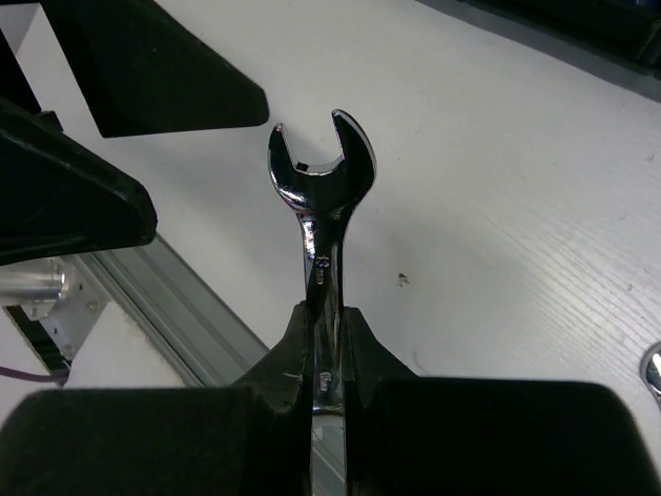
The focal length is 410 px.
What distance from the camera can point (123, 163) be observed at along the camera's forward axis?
1.400 ft

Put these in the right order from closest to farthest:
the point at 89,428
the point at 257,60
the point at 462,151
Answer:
1. the point at 89,428
2. the point at 462,151
3. the point at 257,60

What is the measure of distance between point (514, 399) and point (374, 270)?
27.5 cm

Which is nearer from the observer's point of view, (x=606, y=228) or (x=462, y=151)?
(x=606, y=228)

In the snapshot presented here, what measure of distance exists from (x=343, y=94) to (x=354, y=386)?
0.291 m

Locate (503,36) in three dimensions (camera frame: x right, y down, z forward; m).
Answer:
(0.119, -0.145, 0.280)

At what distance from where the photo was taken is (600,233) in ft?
0.819

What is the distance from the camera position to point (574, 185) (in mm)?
257

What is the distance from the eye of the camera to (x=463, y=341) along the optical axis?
10.96 inches

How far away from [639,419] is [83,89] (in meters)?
0.331

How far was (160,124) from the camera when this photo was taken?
6.52 inches

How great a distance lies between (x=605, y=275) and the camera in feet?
0.810

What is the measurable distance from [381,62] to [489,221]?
5.76 inches

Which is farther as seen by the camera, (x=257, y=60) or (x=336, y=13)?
(x=257, y=60)

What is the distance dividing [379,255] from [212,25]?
0.894ft

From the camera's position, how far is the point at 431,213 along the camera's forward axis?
0.293m

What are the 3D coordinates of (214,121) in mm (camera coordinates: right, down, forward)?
(-45, -49, 161)

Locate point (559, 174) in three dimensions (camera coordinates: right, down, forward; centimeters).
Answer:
(14.6, -4.7, 26.1)

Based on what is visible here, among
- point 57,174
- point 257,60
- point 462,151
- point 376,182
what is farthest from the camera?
point 257,60

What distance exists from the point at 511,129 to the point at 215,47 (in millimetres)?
275

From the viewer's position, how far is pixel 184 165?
1.284 feet

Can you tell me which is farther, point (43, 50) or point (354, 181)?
point (43, 50)

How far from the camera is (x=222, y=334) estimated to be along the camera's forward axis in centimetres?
36.3
